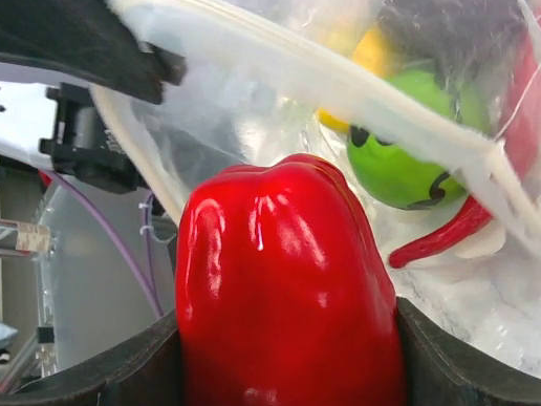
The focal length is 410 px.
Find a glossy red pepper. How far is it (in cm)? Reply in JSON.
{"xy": [287, 313], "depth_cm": 10.3}
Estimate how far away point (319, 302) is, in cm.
10.1
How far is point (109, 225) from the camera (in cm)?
59.4
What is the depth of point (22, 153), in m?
0.339
